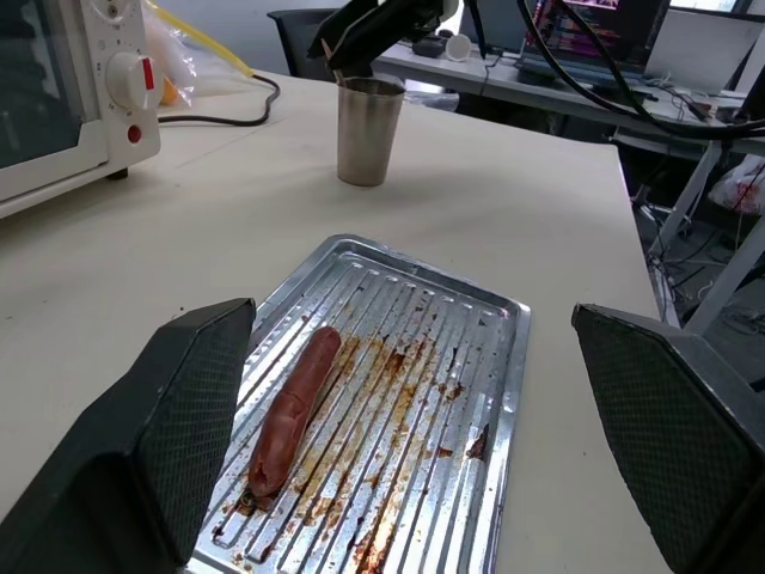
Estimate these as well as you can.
What's the minimum gripper opening that fits around the sausage, in cm? Digits only.
=> 1.8
